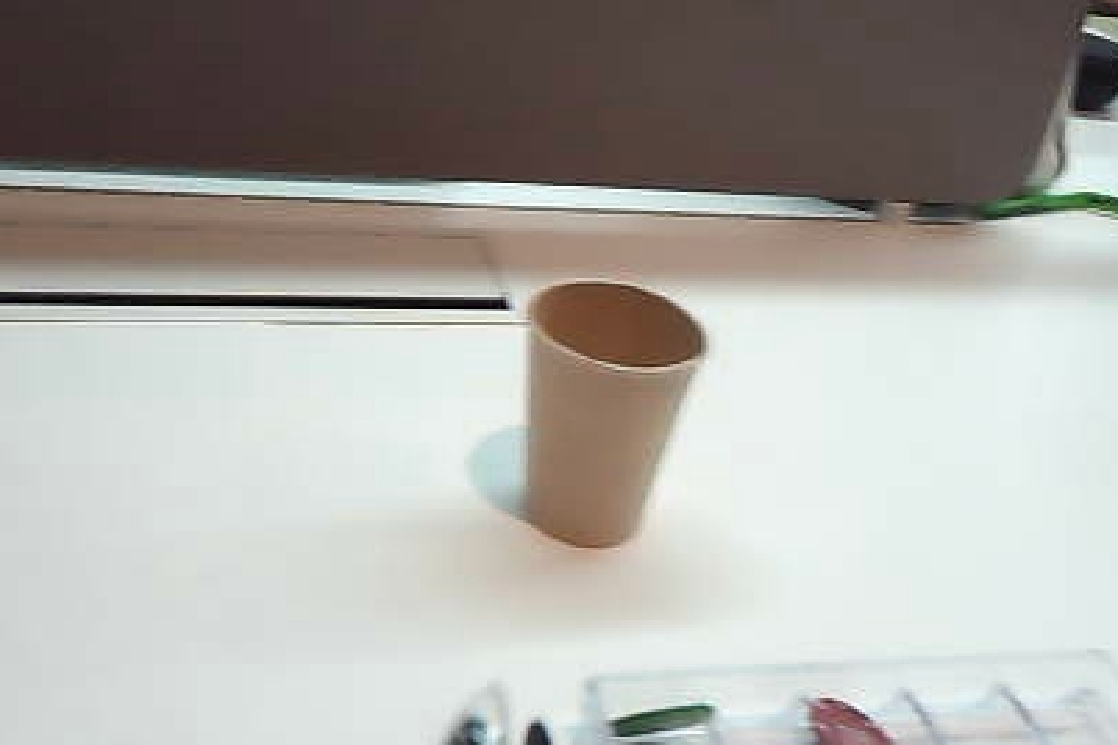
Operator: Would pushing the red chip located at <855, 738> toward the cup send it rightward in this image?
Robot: no
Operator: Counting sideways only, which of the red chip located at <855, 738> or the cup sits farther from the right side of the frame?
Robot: the cup
